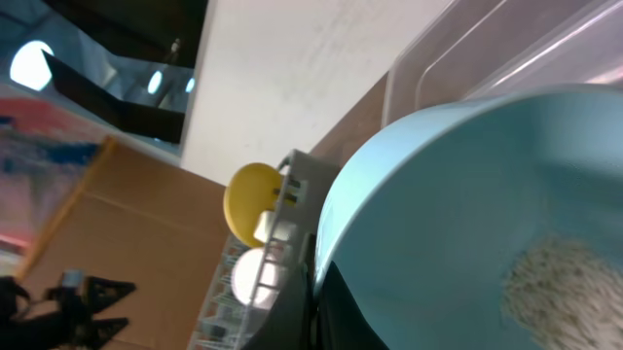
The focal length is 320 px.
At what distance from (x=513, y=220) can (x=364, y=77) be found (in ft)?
1.839

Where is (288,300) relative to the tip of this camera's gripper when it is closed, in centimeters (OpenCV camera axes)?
(-0.4, -0.7, -2.6)

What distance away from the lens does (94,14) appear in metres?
0.983

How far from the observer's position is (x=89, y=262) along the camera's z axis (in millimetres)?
978

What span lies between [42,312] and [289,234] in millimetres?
401

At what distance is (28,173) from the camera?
102.6 centimetres

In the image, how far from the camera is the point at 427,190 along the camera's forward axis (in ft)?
0.432

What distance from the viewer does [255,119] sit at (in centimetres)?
86.3

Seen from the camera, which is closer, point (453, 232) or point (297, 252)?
point (453, 232)

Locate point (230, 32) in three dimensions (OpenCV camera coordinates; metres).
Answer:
(-0.161, -0.291, 0.649)

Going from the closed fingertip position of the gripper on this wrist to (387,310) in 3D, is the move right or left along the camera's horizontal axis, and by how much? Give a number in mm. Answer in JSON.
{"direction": "right", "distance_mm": 36}

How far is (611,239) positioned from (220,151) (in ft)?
3.364

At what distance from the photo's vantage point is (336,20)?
568mm

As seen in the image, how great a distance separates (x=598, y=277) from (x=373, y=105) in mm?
527

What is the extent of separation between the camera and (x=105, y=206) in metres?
1.065

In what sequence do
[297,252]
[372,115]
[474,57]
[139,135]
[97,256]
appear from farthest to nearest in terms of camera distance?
[139,135] → [97,256] → [372,115] → [297,252] → [474,57]

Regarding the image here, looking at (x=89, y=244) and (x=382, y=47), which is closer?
(x=382, y=47)

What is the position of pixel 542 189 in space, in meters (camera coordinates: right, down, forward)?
(0.099, 0.007, 0.132)

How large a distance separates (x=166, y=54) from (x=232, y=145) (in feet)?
1.229

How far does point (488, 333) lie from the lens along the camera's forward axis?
0.142 meters

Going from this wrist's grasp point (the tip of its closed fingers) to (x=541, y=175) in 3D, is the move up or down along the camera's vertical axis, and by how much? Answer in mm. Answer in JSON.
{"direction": "up", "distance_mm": 34}

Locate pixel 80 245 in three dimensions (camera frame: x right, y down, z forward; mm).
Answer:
(-720, 227, 988)

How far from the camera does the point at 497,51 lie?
288mm

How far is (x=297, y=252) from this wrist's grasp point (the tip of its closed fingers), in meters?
0.466

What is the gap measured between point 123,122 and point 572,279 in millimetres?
1348

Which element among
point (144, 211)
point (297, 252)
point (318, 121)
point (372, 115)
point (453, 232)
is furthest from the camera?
point (144, 211)

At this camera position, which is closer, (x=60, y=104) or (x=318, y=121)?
(x=318, y=121)
